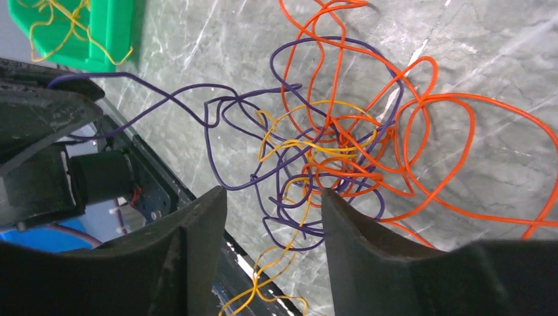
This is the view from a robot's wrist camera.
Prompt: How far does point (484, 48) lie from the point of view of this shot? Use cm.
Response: 13.5

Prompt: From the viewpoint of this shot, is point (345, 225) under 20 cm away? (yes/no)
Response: Yes.

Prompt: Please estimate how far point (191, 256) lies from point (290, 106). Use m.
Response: 0.136

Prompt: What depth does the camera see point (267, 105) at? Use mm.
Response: 224

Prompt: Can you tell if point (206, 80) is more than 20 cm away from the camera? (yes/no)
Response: Yes.

